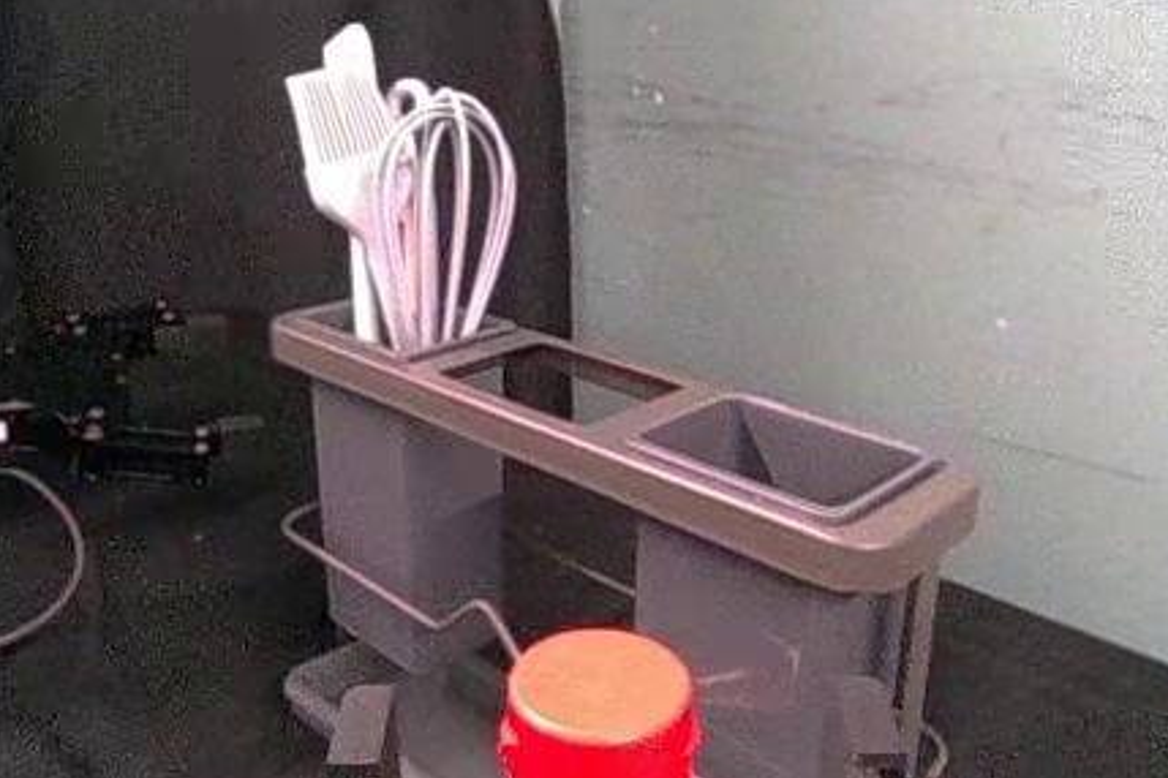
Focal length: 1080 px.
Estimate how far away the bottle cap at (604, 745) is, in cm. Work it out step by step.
Physical size ≈ 3.0 cm
Opposite edges: (502, 745), (698, 745)
Apparent size = 698 − 502 = 196 px
Depth = focal length × physical size / apparent size = 1080 × 3.0 / 196 = 16.5 cm
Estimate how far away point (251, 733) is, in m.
0.414
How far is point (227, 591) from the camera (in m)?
0.505
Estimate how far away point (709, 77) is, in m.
0.896
